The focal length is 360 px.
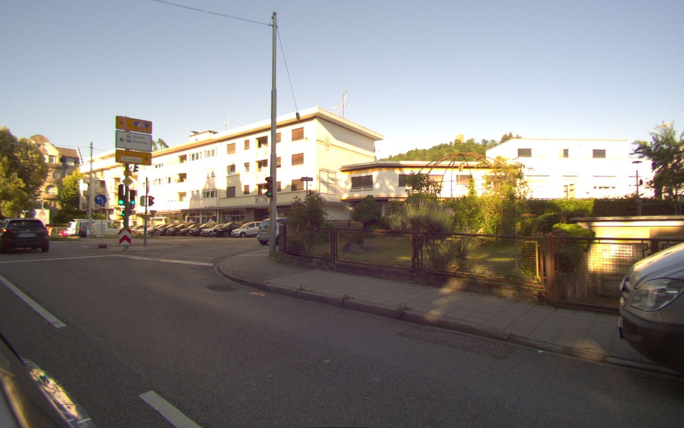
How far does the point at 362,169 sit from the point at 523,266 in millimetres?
31468

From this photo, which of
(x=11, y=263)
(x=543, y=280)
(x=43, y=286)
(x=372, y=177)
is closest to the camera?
(x=543, y=280)

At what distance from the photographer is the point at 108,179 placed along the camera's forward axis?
68.1m

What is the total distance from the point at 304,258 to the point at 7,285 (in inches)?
299

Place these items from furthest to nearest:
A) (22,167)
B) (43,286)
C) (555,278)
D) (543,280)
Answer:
(22,167) → (43,286) → (543,280) → (555,278)

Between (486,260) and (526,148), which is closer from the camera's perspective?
(486,260)

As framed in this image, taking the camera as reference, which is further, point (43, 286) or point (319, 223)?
point (319, 223)

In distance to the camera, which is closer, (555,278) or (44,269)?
(555,278)

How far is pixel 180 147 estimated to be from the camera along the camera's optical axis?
5166 centimetres

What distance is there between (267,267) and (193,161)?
47049 mm

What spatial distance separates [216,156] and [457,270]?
148ft

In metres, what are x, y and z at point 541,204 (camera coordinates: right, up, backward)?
(11.59, 0.46, -20.13)

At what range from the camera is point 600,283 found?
987 cm

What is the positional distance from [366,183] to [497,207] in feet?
84.5

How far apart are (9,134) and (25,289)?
221ft

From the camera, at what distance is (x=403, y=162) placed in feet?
123

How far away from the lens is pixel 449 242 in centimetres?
787

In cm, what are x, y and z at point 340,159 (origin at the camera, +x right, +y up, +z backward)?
(48, 593, -4114)

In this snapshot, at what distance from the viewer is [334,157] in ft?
132

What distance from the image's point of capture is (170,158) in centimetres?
5490

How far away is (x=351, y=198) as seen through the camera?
131 ft

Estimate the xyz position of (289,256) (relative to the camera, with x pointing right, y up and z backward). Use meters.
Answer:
(-1.56, -1.38, -11.61)

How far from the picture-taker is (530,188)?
14.6 metres
